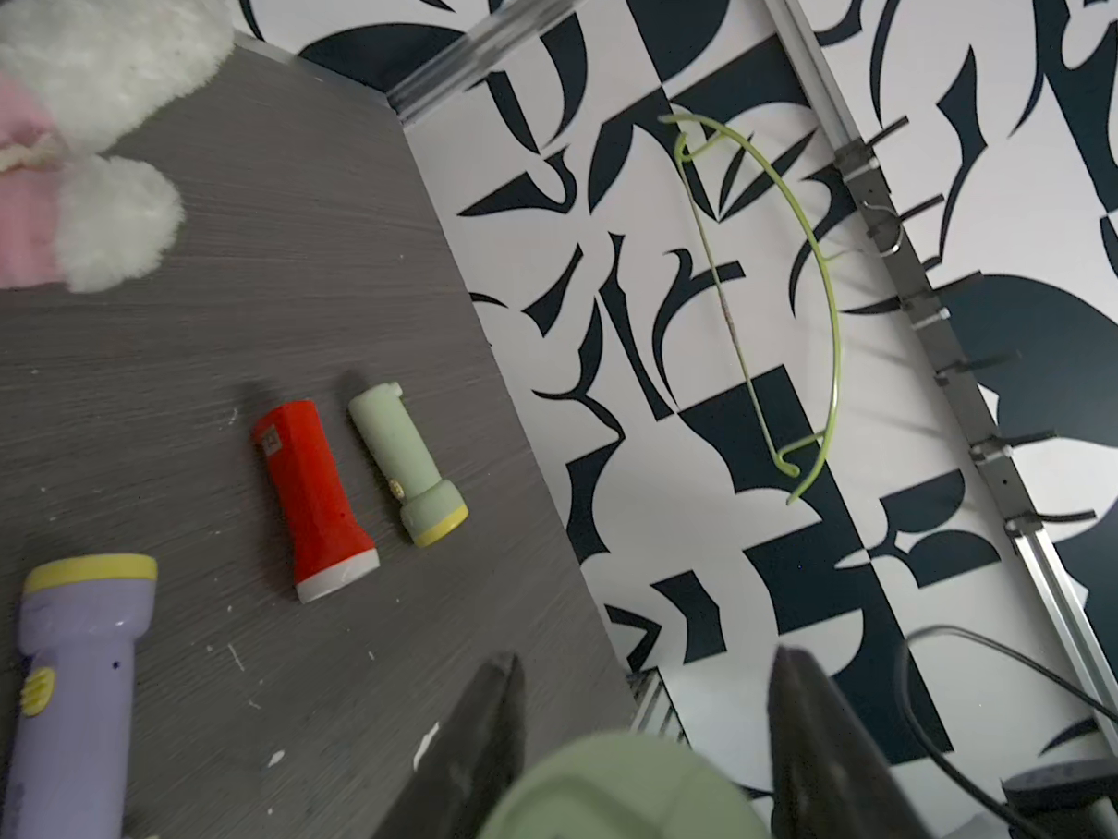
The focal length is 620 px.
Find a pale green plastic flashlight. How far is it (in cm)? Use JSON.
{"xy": [432, 507], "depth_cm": 48.6}
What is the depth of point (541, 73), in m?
0.764
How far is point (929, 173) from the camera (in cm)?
64.7
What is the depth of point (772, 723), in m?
0.097
